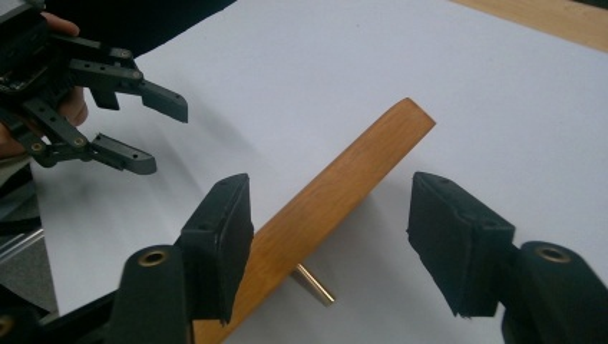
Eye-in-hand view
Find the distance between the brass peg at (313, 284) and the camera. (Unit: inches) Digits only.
8.7
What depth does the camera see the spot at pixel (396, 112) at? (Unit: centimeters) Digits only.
14.3
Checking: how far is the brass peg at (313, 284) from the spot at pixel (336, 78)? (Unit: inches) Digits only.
8.5
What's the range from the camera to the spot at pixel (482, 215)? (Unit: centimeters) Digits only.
7.1
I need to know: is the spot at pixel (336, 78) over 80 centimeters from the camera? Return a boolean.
False
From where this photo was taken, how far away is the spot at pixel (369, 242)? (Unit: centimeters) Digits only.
23.2
